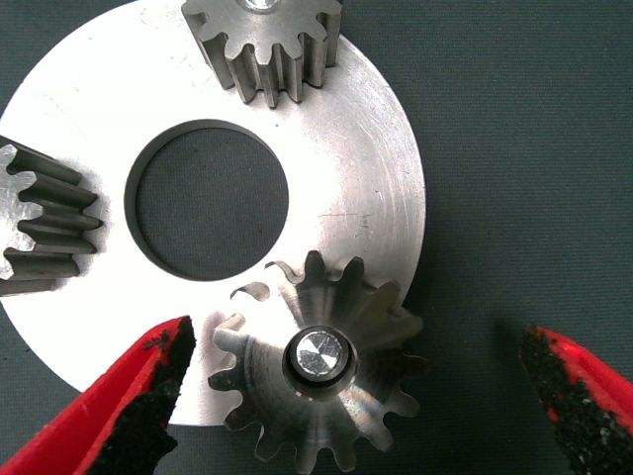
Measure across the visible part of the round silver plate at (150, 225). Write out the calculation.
Actual size ≈ 13.3 cm
Opposite edges: (12, 320), (377, 70)
Size in the image = √((377 − 12)² + (320 − 70)²) = 442 px
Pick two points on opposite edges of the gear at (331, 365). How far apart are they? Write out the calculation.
Actual size ≈ 4.1 cm
Opposite edges: (225, 351), (407, 376)
Size in the image = √((407 − 225)² + (376 − 351)²) = 184 px
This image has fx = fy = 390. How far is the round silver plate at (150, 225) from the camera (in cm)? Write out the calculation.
Depth = focal length × actual size / size in the image = 390 × 13.3 / 442 = 11.7 cm
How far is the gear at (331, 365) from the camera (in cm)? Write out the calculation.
Depth = focal length × actual size / size in the image = 390 × 4.1 / 184 = 8.7 cm
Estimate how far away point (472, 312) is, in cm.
12.7
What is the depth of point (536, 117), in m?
0.131
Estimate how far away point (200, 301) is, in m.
0.116
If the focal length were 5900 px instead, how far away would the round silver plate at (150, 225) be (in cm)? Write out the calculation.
Depth = focal length × actual size / size in the image = 5900 × 13.3 / 442 = 177.5 cm
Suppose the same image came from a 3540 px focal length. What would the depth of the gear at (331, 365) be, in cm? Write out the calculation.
Depth = focal length × actual size / size in the image = 3540 × 4.1 / 184 = 78.9 cm
